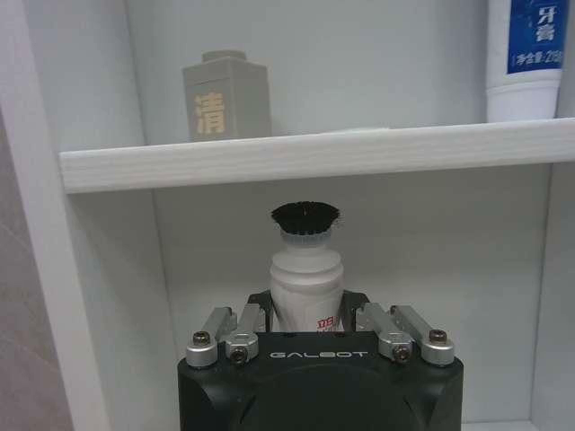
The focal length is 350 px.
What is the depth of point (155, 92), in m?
0.223
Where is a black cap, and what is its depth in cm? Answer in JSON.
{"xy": [300, 224], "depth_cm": 17.4}
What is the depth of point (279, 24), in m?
0.214
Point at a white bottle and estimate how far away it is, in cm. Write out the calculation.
Location: (306, 271)
Opposite edges: (271, 280), (341, 280)
Apparent size = 341 − 271 = 70 px
Actual size ≈ 3.6 cm
Depth = focal length × actual size ÷ apparent size = 350 × 3.6 ÷ 70 = 18.0 cm
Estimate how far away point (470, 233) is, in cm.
24.2
